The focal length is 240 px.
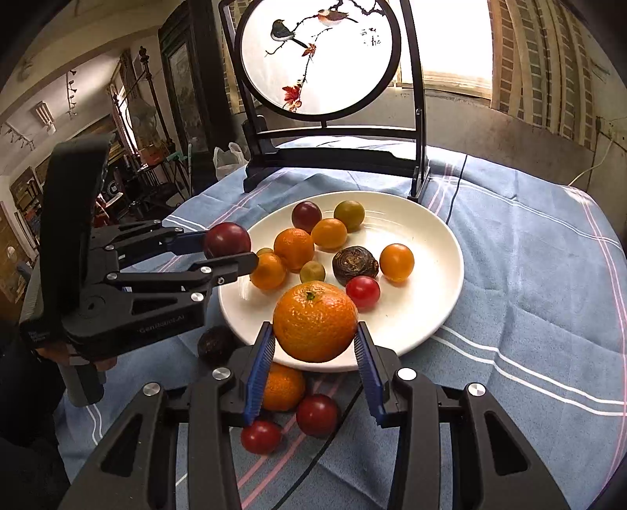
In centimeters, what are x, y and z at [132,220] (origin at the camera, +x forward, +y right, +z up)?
(256.7, -250.1, 64.1)

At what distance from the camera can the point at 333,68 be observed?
11.29 inches

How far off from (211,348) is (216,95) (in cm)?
155.8

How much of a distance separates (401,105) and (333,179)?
2.379 feet

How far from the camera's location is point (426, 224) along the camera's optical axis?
0.260m

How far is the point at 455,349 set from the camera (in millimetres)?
174

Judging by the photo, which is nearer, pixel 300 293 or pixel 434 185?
pixel 300 293

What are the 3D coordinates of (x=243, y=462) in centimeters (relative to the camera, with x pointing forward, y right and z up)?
(13.6, -5.5, -15.2)

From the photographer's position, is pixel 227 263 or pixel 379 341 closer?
pixel 227 263

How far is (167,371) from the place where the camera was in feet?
0.661

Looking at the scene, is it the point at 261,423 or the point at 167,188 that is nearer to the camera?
the point at 261,423

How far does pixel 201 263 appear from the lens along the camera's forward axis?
14.5 centimetres

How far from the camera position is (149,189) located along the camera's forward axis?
2.857 m

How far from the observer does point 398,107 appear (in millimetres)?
820

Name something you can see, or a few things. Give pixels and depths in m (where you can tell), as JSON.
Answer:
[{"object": "dark water chestnut", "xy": [216, 345]}, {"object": "white plate", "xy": [439, 298], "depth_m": 0.187}, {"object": "dark red plum", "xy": [227, 238], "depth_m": 0.168}, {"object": "black-framed round bird screen", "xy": [318, 55]}, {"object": "black cable", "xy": [314, 459]}, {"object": "orange mandarin", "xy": [316, 322], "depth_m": 0.103}]

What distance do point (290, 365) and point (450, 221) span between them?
28.2 centimetres

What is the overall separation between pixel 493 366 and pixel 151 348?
351 mm

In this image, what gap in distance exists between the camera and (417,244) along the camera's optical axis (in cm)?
26.2
